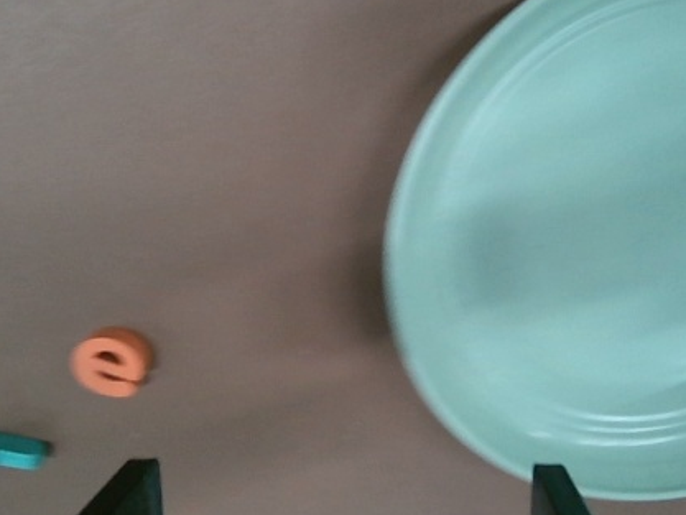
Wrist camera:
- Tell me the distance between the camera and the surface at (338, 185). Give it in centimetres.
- 21.9 centimeters
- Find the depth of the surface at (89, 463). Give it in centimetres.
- 27.3 centimeters
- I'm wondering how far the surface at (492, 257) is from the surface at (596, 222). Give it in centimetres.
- 3.8 centimeters
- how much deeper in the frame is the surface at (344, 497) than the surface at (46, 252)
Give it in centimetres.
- 3.9 centimeters
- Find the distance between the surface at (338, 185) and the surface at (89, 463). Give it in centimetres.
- 16.0 centimeters
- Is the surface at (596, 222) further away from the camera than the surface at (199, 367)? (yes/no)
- no
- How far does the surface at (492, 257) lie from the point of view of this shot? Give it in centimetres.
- 22.0 centimeters
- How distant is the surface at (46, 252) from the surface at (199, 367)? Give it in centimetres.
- 6.9 centimeters
